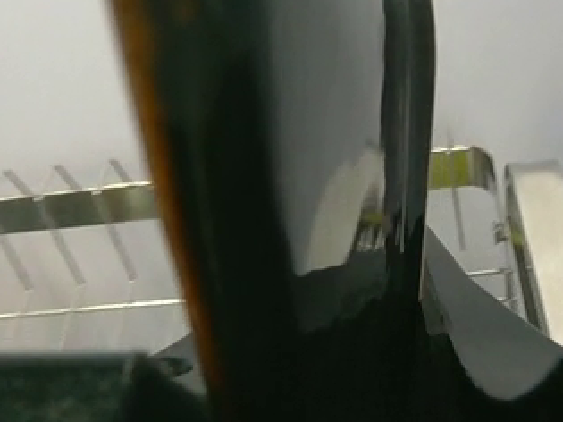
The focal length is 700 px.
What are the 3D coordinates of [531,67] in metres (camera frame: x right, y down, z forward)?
(0.144, -0.082, 0.384)

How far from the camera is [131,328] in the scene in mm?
619

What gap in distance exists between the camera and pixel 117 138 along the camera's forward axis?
0.493 meters

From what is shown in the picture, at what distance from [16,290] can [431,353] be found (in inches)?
25.11

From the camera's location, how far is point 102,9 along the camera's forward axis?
0.413 m

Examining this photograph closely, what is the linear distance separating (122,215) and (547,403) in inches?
14.78

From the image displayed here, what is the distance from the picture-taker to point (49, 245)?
602 mm

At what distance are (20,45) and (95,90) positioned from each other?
5.1 centimetres

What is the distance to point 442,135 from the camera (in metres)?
0.433

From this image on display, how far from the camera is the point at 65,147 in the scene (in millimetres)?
511

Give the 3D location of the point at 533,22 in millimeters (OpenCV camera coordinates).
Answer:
(138, -103, 363)

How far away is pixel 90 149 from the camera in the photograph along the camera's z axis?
506 mm

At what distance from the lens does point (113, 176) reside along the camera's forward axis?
0.521 m

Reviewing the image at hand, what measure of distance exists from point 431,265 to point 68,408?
0.084m

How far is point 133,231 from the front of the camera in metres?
0.562

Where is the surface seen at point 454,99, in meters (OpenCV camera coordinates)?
(0.105, -0.067, 0.411)
